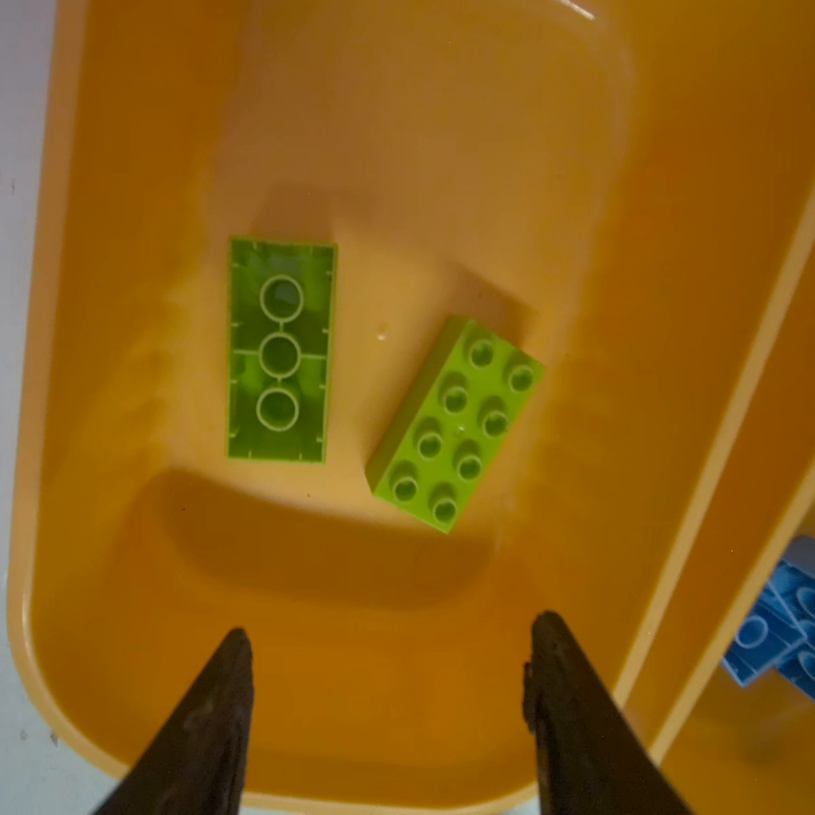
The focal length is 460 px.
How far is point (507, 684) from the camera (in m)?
0.153
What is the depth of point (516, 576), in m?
0.175
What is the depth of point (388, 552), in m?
0.183
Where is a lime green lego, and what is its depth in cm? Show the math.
Position in the image: (477, 380)
Edges: (400, 508), (500, 339)
Apparent size = √((500 - 400)² + (508 - 339)²) = 196 px
Actual size ≈ 6.2 cm
Depth = focal length · actual size / apparent size = 460 · 6.2 / 196 = 14.6 cm
